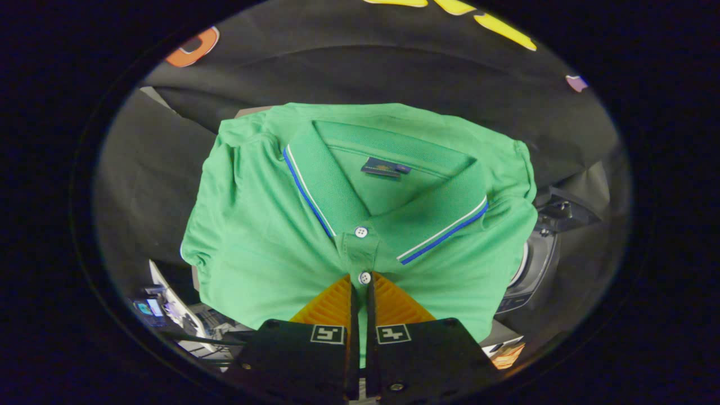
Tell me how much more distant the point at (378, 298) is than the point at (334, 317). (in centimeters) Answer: 2.4 centimeters
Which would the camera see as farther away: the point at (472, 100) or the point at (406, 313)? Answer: The point at (472, 100)
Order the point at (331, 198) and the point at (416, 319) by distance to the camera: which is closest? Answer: The point at (416, 319)
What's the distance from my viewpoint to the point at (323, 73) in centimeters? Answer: 39.9 centimeters
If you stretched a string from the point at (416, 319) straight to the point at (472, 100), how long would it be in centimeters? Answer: 61.3 centimeters
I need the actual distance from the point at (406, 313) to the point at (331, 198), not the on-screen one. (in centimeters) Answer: 12.3 centimeters
